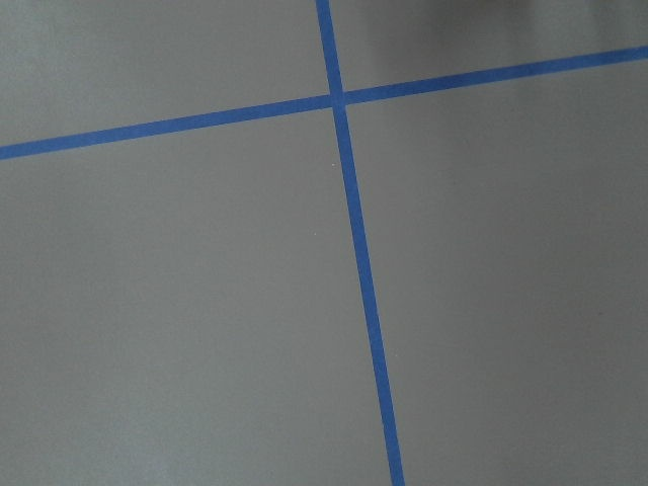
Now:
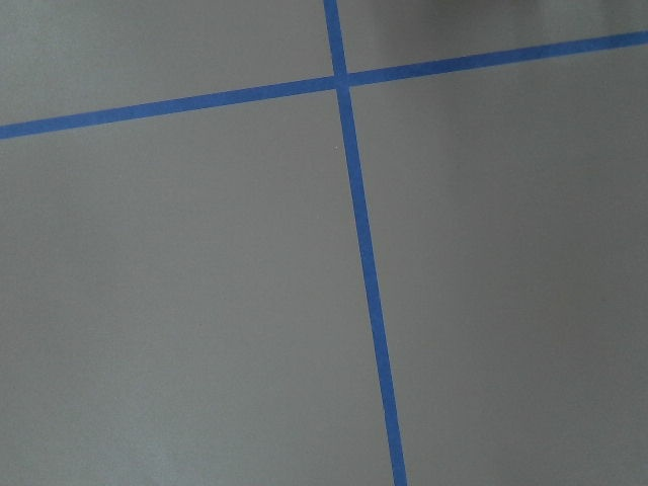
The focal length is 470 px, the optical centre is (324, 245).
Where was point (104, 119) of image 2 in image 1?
[103, 139]
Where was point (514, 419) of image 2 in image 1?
[513, 433]
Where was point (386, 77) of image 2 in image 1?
[381, 95]
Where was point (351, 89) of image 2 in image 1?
[347, 107]
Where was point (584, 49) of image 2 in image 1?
[577, 65]
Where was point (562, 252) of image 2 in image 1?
[558, 266]
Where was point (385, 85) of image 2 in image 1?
[380, 103]
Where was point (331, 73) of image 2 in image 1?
[327, 92]
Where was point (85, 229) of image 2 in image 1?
[85, 248]
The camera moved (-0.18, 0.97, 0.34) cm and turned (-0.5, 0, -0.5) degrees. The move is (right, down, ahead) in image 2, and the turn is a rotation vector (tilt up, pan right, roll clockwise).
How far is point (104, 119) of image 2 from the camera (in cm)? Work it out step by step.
Same point in image 1: (103, 139)
Lens distortion: small
Without the rotation = (103, 139) rotated by (0.5, 0, 0.5) degrees = (104, 133)
Shift in y = 133 - 119 = 14 px
Pixels from centre = 133 - 245 = -112 px
Depth = (focal length * move down - pixels from centre * move ahead) / shift = (470 * 0.97 - (-112) * 0.34) / 14 = (455.9 - (-38.08)) / 14 = 493.98 / 14 = 35.3 cm
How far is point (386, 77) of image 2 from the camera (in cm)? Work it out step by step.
Same point in image 1: (381, 95)
Lens distortion: small
Without the rotation = (381, 95) rotated by (0.5, 0, 0.5) degrees = (382, 91)
Shift in y = 91 - 77 = 14 px
Pixels from centre = 91 - 245 = -154 px
Depth = (focal length * move down - pixels from centre * move ahead) / shift = (470 * 0.97 - (-154) * 0.34) / 14 = (455.9 - (-52.36)) / 14 = 508.26 / 14 = 36.3 cm
